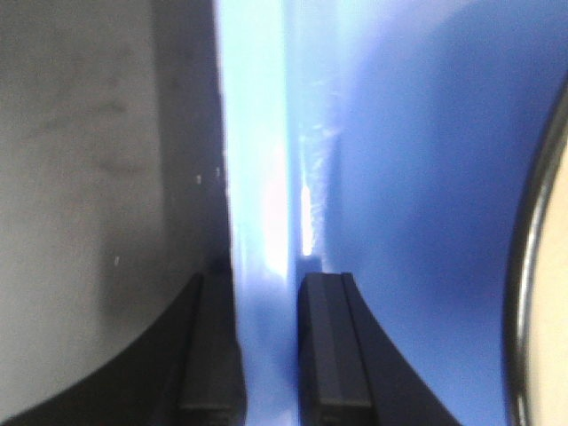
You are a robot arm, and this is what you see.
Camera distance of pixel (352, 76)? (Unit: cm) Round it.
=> The depth is 13 cm.
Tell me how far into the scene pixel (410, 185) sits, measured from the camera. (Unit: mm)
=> Its depth is about 134 mm.
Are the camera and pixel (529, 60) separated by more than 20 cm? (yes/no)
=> No.
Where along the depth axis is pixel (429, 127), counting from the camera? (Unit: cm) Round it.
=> It's about 13 cm away.
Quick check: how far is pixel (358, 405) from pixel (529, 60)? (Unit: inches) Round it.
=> Estimated: 4 in.
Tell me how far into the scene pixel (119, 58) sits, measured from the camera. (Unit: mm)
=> Somewhere near 124 mm.
